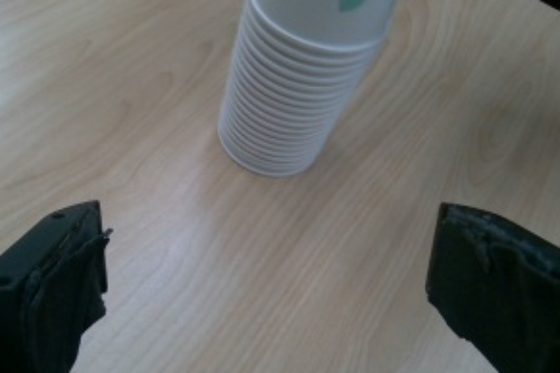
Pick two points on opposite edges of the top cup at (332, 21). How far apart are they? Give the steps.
Actual span ≈ 5.8 cm
Edges: (264, 21), (389, 21)
Span in pixels = 389 - 264 = 125 px
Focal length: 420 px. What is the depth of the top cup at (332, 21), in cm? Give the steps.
Distance = focal length * actual span / span in pixels = 420 * 5.8 / 125 = 19.5 cm
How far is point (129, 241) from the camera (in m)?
0.236
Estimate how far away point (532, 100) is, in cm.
36.1
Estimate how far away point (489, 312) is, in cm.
7.7
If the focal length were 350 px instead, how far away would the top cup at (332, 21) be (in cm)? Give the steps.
Distance = focal length * actual span / span in pixels = 350 * 5.8 / 125 = 16.2 cm
